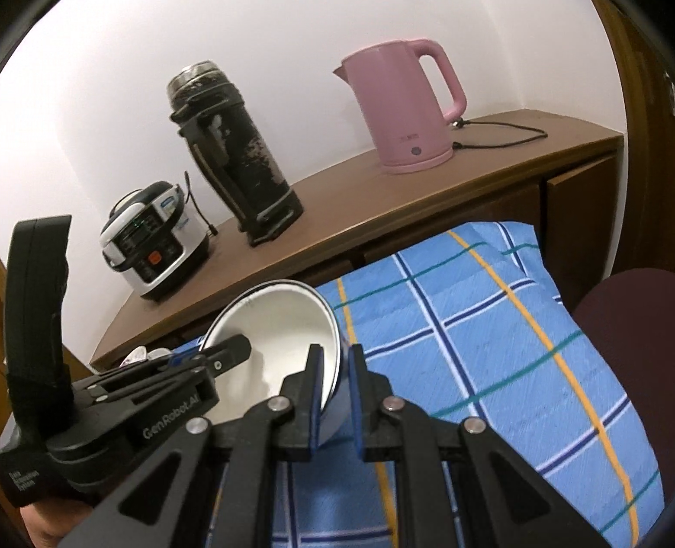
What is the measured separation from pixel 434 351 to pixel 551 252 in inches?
15.73

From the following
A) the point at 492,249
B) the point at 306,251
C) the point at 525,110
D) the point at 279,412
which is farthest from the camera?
the point at 525,110

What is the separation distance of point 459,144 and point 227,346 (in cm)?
50.5

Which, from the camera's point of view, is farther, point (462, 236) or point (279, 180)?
point (279, 180)

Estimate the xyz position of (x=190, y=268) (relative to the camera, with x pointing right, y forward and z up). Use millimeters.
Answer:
(-293, 471, 13)

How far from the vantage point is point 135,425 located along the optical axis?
0.060 m

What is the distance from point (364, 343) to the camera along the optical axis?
24.8cm

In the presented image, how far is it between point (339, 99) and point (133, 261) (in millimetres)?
604

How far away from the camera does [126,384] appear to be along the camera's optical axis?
11.4 cm

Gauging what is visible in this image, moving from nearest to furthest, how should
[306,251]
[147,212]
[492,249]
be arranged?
1. [492,249]
2. [306,251]
3. [147,212]

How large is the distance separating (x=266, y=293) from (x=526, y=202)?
16.60 inches

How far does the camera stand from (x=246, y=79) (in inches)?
20.19

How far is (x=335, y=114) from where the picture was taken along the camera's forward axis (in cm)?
59.9

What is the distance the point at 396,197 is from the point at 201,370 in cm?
33.2

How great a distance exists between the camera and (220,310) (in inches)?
15.34

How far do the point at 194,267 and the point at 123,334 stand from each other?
246mm

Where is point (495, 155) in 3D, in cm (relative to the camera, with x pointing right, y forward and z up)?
(26.3, 35.3, 20.2)

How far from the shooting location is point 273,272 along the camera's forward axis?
0.363m

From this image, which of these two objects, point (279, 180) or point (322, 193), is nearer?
point (279, 180)

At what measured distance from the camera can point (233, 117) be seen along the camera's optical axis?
1.093 feet

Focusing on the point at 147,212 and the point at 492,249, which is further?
the point at 147,212

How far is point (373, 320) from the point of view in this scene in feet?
0.874

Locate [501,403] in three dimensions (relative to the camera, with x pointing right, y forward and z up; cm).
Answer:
(12.1, 15.0, -9.3)
